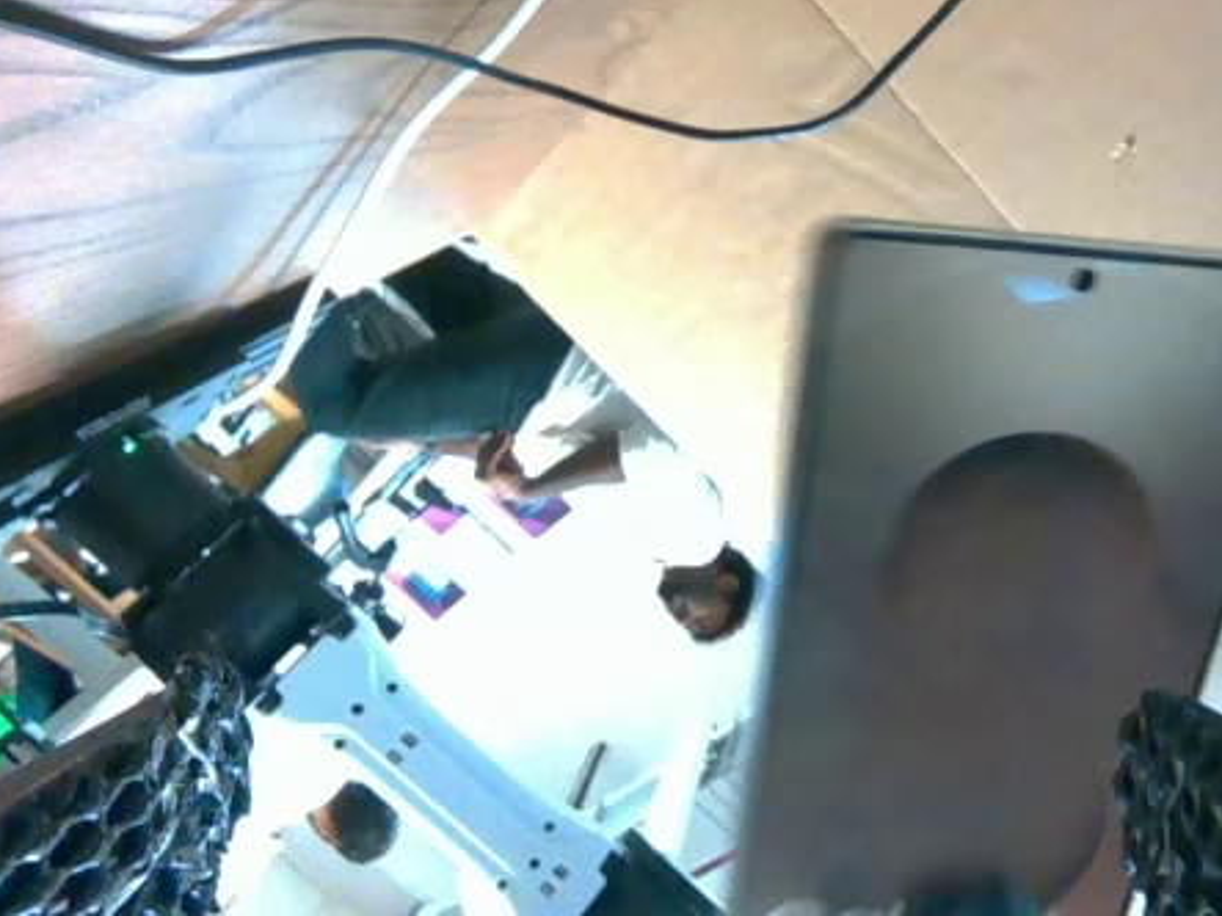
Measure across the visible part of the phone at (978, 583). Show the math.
Physical size ≈ 6.9 cm
Edge pixels: (785, 559), (1220, 615)
Size in pixels = √((1220 - 785)² + (615 - 559)²) = 439 px
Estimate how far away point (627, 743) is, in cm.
437.1
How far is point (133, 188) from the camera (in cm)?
33.0
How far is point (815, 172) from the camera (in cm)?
85.3
